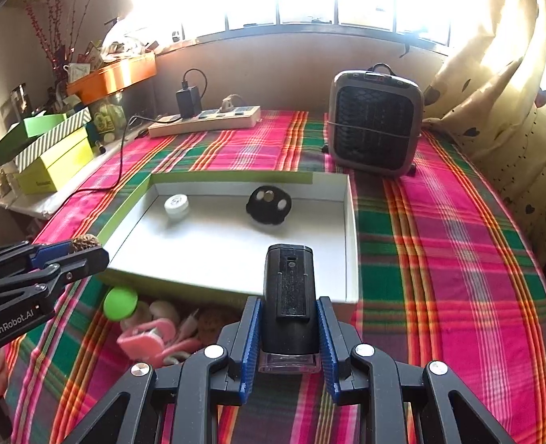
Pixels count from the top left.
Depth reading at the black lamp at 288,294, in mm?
I'd say 109 millimetres.

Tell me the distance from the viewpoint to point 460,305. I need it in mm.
The camera is 158 millimetres from point 460,305.

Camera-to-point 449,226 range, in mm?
Its depth is about 228 millimetres.

